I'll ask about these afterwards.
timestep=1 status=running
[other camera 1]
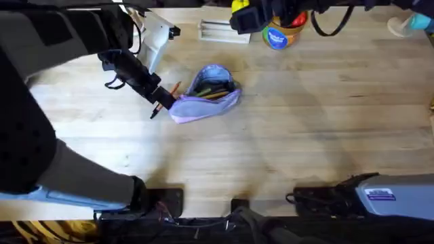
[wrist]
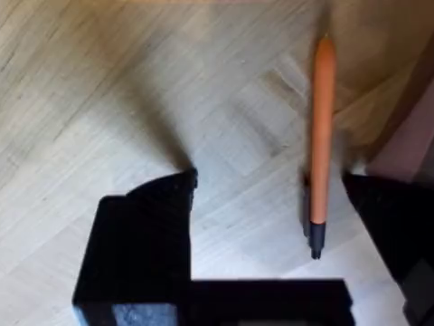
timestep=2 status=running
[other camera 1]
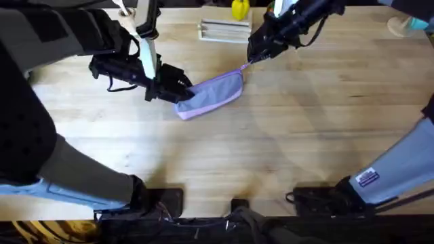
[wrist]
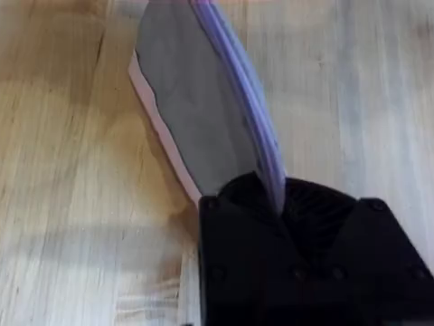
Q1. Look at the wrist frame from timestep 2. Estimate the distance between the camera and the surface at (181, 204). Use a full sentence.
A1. The surface at (181, 204) is at a depth of 26.9 cm.

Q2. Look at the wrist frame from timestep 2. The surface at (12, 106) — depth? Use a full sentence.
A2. Measured from the camera, the surface at (12, 106) is 26.2 cm away.

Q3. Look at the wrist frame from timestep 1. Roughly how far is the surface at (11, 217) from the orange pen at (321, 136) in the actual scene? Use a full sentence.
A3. The surface at (11, 217) and the orange pen at (321, 136) sit about 20.0 cm from each other.

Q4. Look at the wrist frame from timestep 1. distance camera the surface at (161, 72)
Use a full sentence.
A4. Along the camera's viewing axis, the surface at (161, 72) is 17.0 cm out.

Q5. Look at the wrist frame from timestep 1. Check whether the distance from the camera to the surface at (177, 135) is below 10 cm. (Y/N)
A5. N.

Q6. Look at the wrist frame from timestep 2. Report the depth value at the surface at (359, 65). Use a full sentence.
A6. The surface at (359, 65) is at a depth of 34.5 cm.

